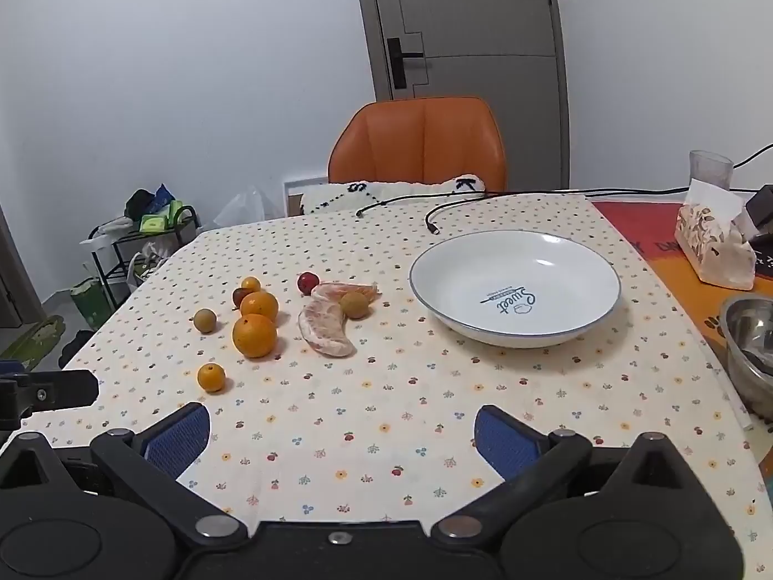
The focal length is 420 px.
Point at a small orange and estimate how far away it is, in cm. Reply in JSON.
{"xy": [252, 330], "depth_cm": 37.4}
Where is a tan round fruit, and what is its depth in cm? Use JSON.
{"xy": [203, 320], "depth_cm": 43.5}
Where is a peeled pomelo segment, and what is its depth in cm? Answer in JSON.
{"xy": [320, 320], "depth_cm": 39.5}
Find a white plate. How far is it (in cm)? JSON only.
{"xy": [505, 288], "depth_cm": 40.9}
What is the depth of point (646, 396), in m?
0.25
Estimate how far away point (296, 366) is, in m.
0.37
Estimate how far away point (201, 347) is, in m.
0.42
